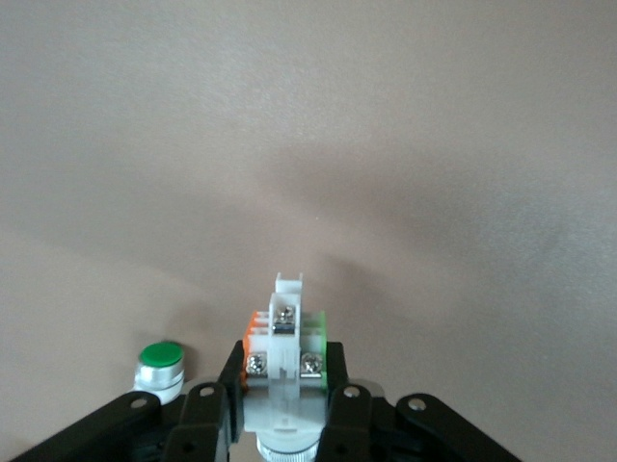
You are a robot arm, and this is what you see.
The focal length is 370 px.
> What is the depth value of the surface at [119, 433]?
Maybe 0.10 meters.
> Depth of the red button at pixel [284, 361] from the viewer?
Depth: 0.13 meters.
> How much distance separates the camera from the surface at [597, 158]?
The camera is 0.19 meters from the surface at [597, 158].
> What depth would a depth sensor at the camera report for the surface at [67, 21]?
Its depth is about 0.20 meters.
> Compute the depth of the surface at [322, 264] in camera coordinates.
The surface at [322, 264] sits about 0.22 meters away.
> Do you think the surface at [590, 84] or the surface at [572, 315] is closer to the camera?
The surface at [590, 84], by the look of it.
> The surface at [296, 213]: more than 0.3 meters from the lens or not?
no
